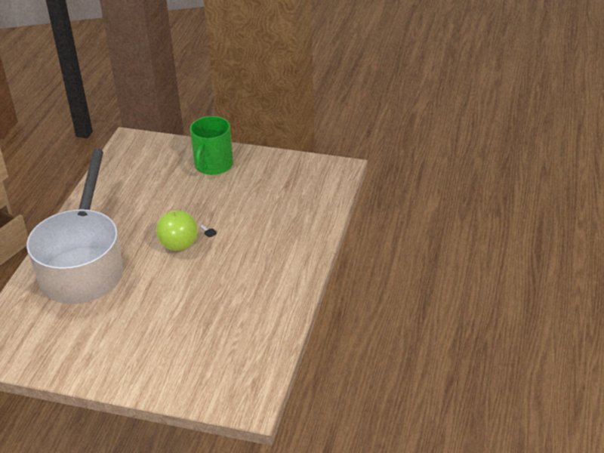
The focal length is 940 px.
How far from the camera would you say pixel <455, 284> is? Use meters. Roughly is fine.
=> 3.1
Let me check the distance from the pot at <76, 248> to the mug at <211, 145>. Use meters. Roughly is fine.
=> 0.4
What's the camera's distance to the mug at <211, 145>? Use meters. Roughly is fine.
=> 2.0
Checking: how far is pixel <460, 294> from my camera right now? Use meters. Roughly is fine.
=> 3.1
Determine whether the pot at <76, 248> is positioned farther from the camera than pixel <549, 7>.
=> Nope
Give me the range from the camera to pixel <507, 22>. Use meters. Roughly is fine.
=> 4.4
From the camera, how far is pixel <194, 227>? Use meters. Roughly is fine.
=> 1.9
